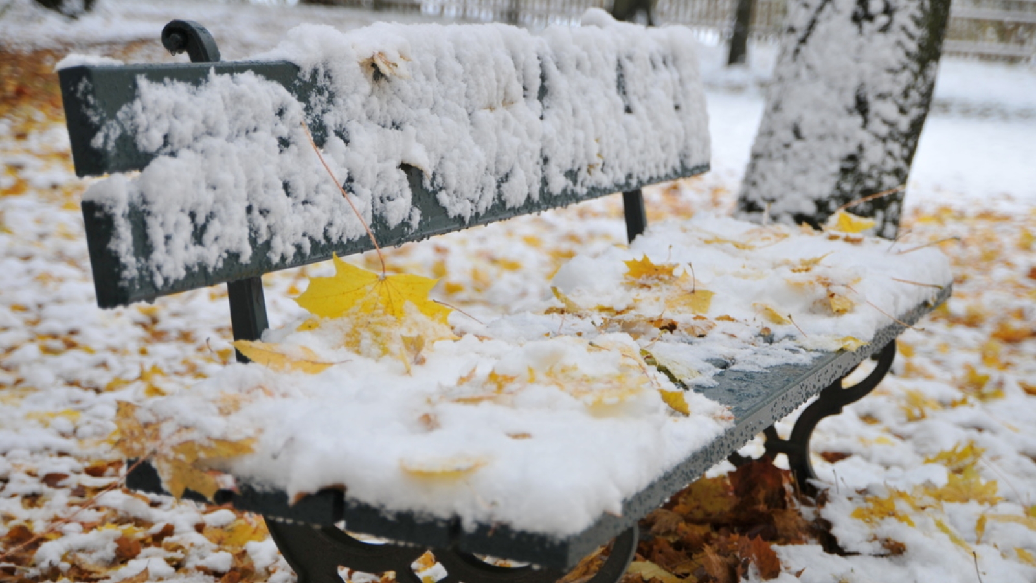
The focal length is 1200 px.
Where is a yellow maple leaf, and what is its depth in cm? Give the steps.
Position in the image: (370, 293)
Endpoints: (298, 297), (449, 309)
Span in pixels = √((449 - 298)² + (309 - 297)²) = 151 px
Actual span ≈ 17.4 cm
Depth = focal length · actual span / span in pixels = 1200 · 17.4 / 151 = 138.3 cm
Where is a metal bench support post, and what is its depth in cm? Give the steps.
Position in the image: (248, 285)
Endpoints: (186, 21), (246, 360)
Span in pixels = √((246 - 186)² + (360 - 21)²) = 344 px
Actual span ≈ 41.5 cm
Depth = focal length · actual span / span in pixels = 1200 · 41.5 / 344 = 144.8 cm
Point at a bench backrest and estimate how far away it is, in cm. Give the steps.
Position in the image: (375, 142)
Endpoints: (85, 194), (702, 91)
Span in pixels = √((702 - 85)² + (194 - 91)²) = 626 px
Actual span ≈ 78.8 cm
Depth = focal length · actual span / span in pixels = 1200 · 78.8 / 626 = 151.1 cm
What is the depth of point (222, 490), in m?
1.125
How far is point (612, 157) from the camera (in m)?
2.082
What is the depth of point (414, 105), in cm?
159.7
